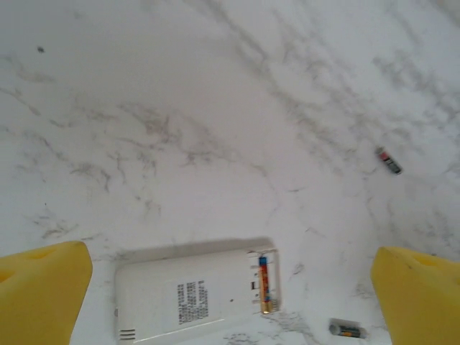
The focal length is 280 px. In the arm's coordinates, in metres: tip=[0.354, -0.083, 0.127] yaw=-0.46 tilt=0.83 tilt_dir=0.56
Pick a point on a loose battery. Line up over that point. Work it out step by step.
Loose battery: at (346, 330)
Spot straight below the gripper: (149, 236)
Error right in the image ~ 0.186 m
Error up in the image ~ -0.090 m
Image right, in the arm's axes = (cos(yaw), sin(yaw)) = (cos(-0.46), sin(-0.46)) = (0.896, -0.444)
Image up, in the arm's axes = (-sin(yaw), cos(yaw)) = (0.444, 0.896)
Move = error right * image right + error up * image up = 0.186 * (0.896, -0.444) + (-0.090) * (0.444, 0.896) = (0.127, -0.163) m
Goal = tip + move = (0.354, -0.083) + (0.127, -0.163) = (0.481, -0.246) m
Length of the move = sqrt(0.127**2 + (-0.163)**2) = 0.207 m
Lined up already (within 0.02 m)? 0.207 >= 0.02, so no
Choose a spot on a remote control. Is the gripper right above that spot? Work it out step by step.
Remote control: at (194, 291)
Spot straight below the gripper: (149, 236)
Error right in the image ~ 0.028 m
Error up in the image ~ -0.035 m
Image right, in the arm's axes = (cos(yaw), sin(yaw)) = (cos(-0.46), sin(-0.46)) = (0.896, -0.444)
Image up, in the arm's axes = (-sin(yaw), cos(yaw)) = (0.444, 0.896)
Move = error right * image right + error up * image up = 0.028 * (0.896, -0.444) + (-0.035) * (0.444, 0.896) = (0.010, -0.044) m
Goal = tip + move = (0.354, -0.083) + (0.010, -0.044) = (0.364, -0.127) m
Length of the move = sqrt(0.010**2 + (-0.044)**2) = 0.045 m
Lined up (within 0.02 m)? 0.045 >= 0.02, so no
